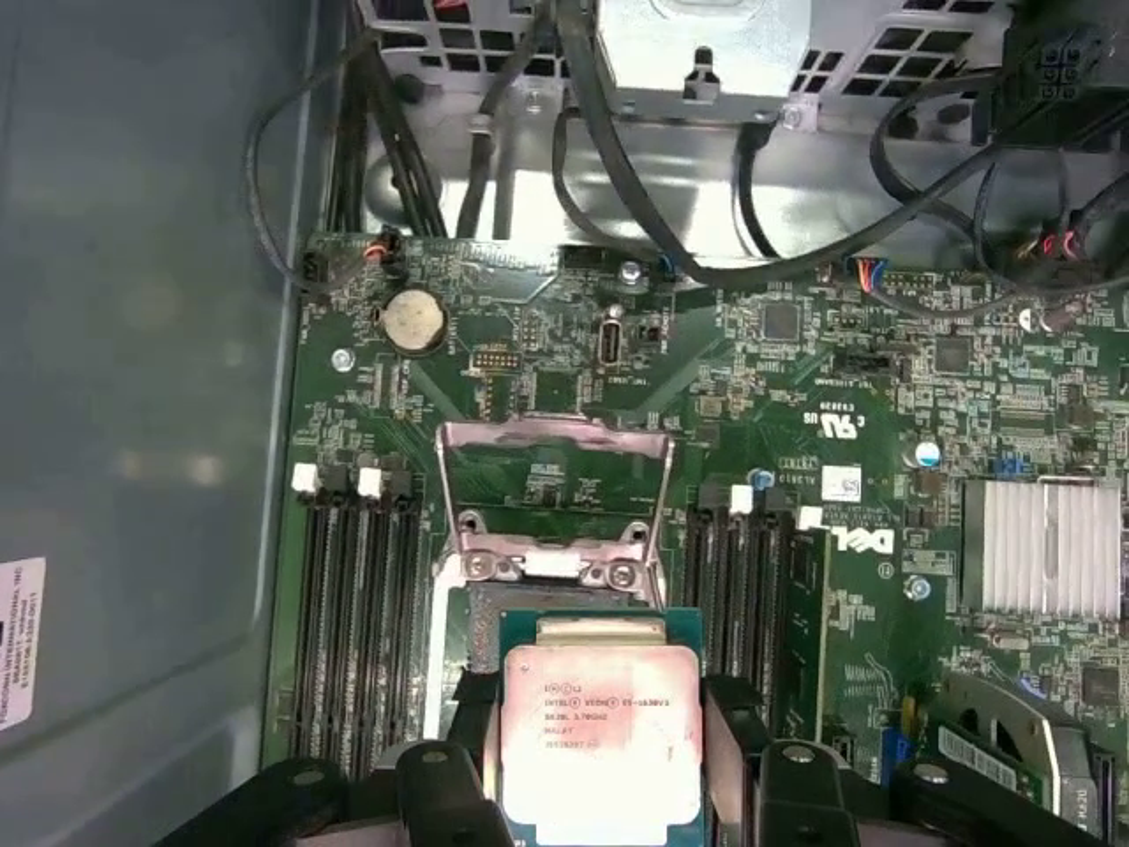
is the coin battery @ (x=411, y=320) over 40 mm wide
No

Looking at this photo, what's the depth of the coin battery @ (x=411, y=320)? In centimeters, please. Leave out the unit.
23.1

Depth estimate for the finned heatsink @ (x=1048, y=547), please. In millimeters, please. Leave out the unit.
223

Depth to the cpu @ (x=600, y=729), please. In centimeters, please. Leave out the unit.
15.0

